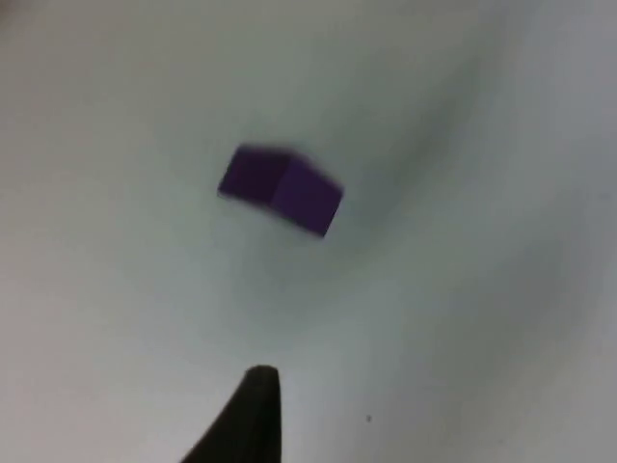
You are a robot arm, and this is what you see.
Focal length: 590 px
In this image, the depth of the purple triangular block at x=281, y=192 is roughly 275 millimeters.
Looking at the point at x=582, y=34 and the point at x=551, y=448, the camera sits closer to the point at x=551, y=448.
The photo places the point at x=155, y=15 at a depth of 314 millimeters.
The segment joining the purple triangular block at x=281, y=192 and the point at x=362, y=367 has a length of 92 millimeters.
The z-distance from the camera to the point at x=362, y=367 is 283 millimeters.
